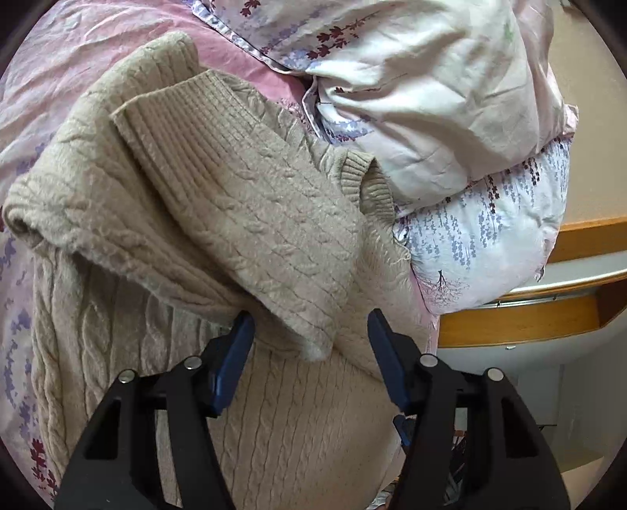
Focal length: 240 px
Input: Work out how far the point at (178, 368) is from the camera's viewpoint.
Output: The point at (178, 368) sits about 2.6 in away.
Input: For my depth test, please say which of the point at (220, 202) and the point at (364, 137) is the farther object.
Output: It would be the point at (364, 137).
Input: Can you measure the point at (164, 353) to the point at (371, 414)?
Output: My estimate is 10.1 in.
